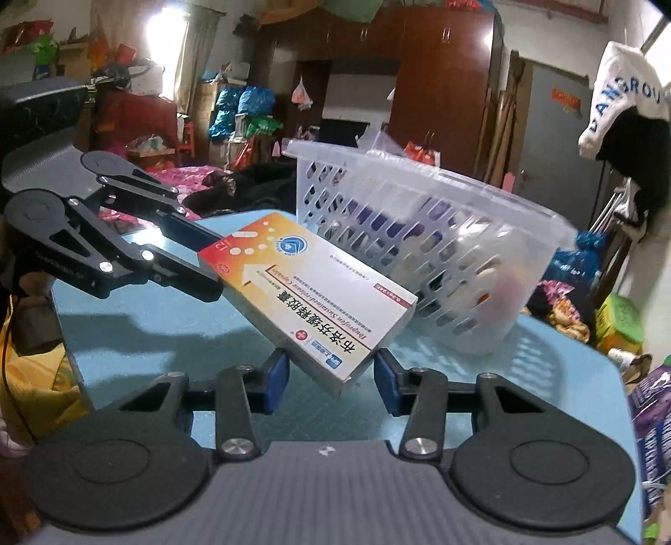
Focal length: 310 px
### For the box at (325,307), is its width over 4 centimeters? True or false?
True.

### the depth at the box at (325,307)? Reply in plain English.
From the lens, the box at (325,307) is about 0.162 meters away.

